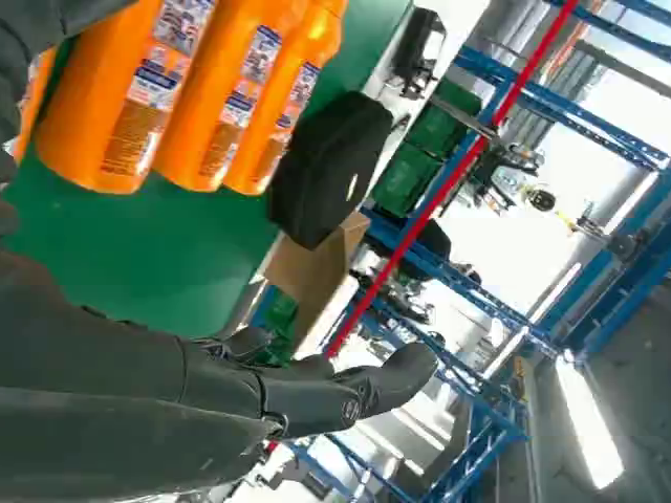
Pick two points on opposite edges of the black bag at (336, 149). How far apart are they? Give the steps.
True size ~ 29.2 cm
Edge pixels: (293, 239), (363, 94)
Size in pixels = sqrt((363 - 293)**2 + (239 - 94)**2) = 161 px
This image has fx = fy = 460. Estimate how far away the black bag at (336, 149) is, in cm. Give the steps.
Depth = focal length * true size / size in pixels = 460 * 29.2 / 161 = 83.4 cm
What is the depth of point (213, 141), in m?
0.467
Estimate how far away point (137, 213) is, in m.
0.541
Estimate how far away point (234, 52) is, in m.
0.427
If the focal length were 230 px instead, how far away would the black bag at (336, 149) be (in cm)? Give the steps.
Depth = focal length * true size / size in pixels = 230 * 29.2 / 161 = 41.7 cm
